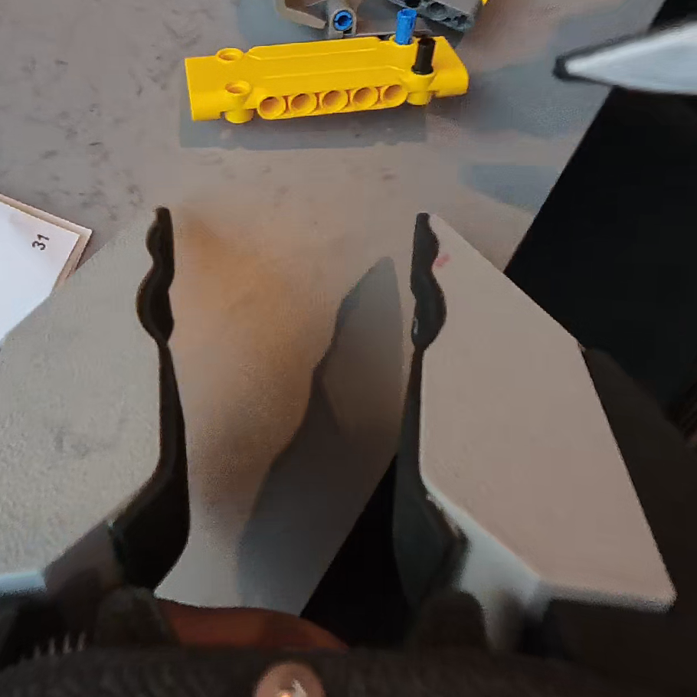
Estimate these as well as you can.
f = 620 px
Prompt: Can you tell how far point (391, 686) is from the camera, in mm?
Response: 55mm

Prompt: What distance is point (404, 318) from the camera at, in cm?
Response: 16.9cm

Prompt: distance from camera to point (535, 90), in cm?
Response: 19.3cm

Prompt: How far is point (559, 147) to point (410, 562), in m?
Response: 0.153m

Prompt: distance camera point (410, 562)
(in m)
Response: 0.083m

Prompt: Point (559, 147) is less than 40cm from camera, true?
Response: Yes

